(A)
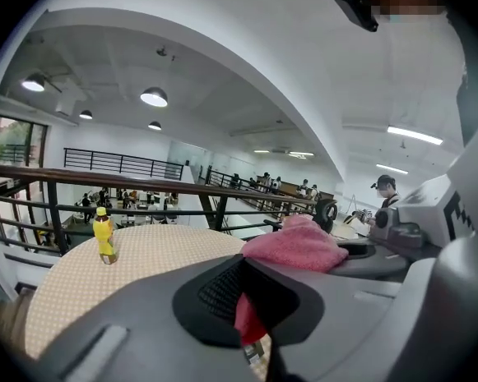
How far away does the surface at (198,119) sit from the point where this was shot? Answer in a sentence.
Its depth is about 6.14 metres.
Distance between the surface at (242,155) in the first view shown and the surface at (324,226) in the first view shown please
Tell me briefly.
approx 7.86 metres
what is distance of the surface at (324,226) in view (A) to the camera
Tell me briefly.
0.77 metres or so.
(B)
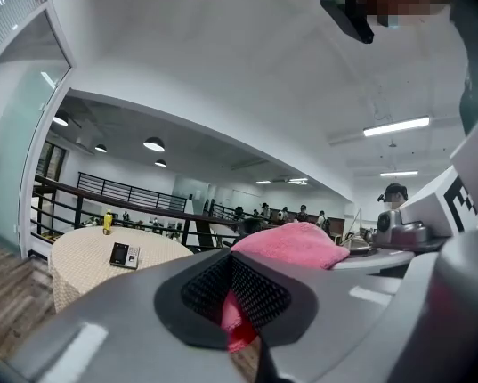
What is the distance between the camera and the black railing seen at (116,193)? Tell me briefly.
About 5.76 metres.
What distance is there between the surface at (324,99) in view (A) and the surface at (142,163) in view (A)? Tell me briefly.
7.81 metres or so.
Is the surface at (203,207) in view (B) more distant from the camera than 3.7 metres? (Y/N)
Y
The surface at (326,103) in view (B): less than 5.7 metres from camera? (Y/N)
Y
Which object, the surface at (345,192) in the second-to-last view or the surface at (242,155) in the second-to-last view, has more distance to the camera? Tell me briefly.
The surface at (242,155) in the second-to-last view.
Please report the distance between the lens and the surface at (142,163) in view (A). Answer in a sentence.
It's roughly 5.56 metres from the lens.
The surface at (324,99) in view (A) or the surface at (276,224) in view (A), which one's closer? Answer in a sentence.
That's the surface at (276,224) in view (A).
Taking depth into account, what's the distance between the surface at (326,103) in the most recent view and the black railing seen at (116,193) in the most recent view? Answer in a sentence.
They're about 9.81 metres apart.
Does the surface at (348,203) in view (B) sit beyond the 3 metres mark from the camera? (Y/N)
Y
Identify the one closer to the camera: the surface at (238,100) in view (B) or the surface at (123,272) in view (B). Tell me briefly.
The surface at (123,272) in view (B).
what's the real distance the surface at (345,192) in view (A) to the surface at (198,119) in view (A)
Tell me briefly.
Close to 8.67 metres.
